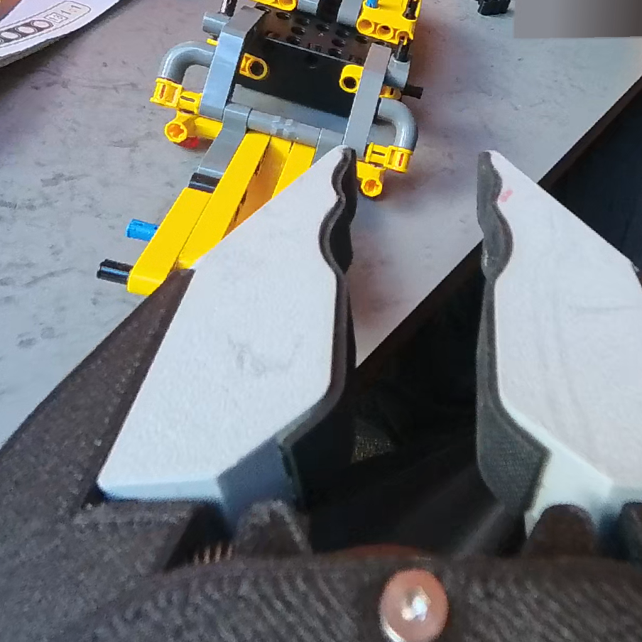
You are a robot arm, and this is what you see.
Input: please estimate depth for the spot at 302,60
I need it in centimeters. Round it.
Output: 20 cm
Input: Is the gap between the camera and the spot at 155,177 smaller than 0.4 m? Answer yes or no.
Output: yes
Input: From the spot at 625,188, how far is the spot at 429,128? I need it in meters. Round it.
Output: 0.20 m
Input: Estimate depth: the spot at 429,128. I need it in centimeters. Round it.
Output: 23 cm
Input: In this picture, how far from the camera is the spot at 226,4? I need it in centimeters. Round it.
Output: 19 cm
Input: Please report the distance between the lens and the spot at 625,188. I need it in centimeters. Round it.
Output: 35 cm
